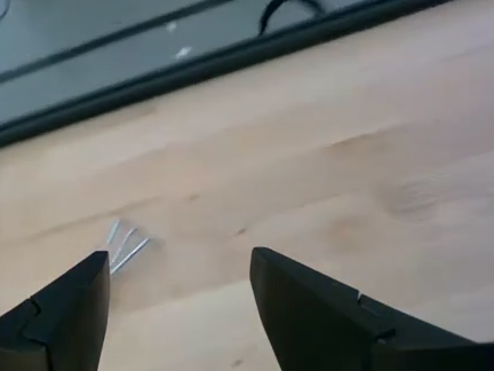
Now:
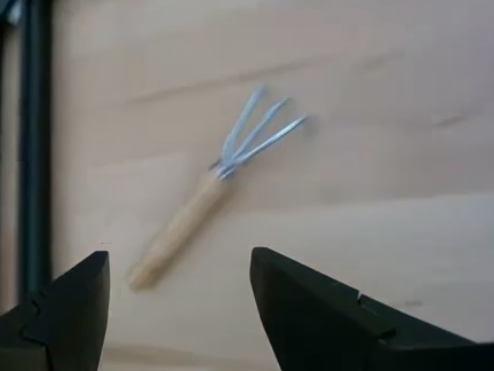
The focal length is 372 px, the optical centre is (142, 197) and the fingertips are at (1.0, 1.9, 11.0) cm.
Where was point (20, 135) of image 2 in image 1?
out of view
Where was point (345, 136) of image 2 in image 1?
[178, 248]
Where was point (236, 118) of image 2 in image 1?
[104, 243]
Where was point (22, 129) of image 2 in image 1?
out of view
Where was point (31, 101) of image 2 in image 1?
out of view
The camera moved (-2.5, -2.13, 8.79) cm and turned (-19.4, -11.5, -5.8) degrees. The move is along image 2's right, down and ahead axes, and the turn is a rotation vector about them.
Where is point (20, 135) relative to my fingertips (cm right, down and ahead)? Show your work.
Match in image 1: out of view, so can't triangulate
Estimated depth ≈ 30.2 cm
Right of the camera = (x − centre x) × depth ÷ focal length = (20 − 142) × 30.2 ÷ 372 = -9.9 cm
Down from the camera = (y − centre y) × depth ÷ focal length = (135 − 197) × 30.2 ÷ 372 = -5.0 cm
From the fingertips = (right, down, depth) − fingertips = (-9.9, -5.0, 30.2) − (1.0, 1.9, 11.0) = (-10.9, -6.9, 19.2) cm
Would the fingertips close on that exact spot? no
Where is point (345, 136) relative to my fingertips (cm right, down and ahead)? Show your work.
Match in image 1: (178, 248)
Lens distortion: small
With the camera's turn undone = (178, 248) rotated by (19.4, 11.5, 5.8) degrees = (258, 128)
Shift in x = 258 − 345 = -87 px
Pixels from centre = 258 − 142 = 116 px
Depth = (focal length × move right − pixels from centre × move ahead) ÷ shift = (372 × (-2.5) − 116 × 8.79) ÷ (-87) = (-930 − 1019.64) ÷ (-87) = -1949.64 ÷ (-87) = 22.4 cm
Right of the camera ≈ 12.4 cm
Down from the camera ≈ -3.7 cm
From the fingertips = (right, down, depth) − fingertips = (12.4, -3.7, 22.4) − (1.0, 1.9, 11.0) = (11.4, -5.6, 11.4) cm
Would the fingertips close on that exact spot? no
